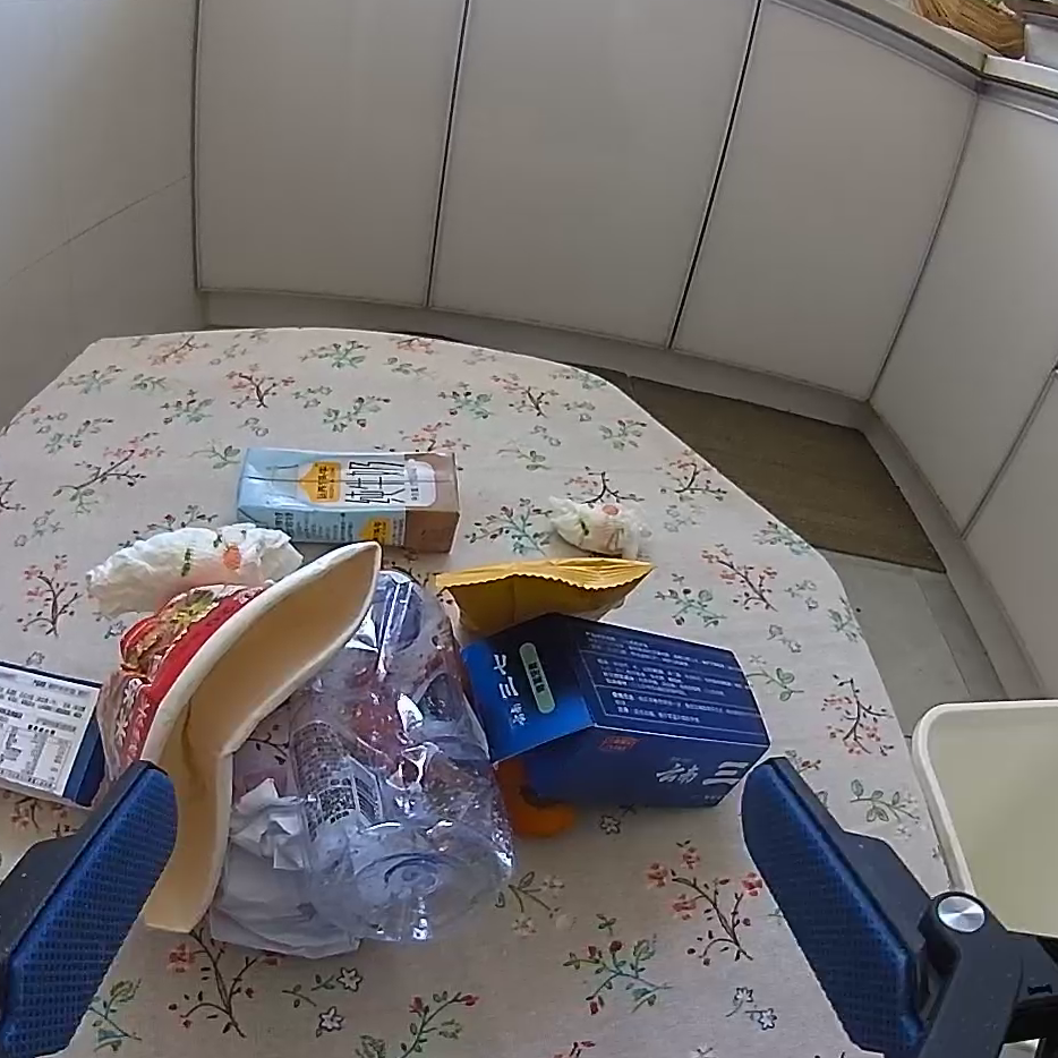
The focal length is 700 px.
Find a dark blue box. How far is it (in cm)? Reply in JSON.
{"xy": [623, 717], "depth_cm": 24.2}
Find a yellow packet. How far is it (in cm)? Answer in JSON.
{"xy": [497, 595], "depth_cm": 25.2}
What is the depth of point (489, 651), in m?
0.268
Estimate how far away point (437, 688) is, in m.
0.243
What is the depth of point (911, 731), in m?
0.671
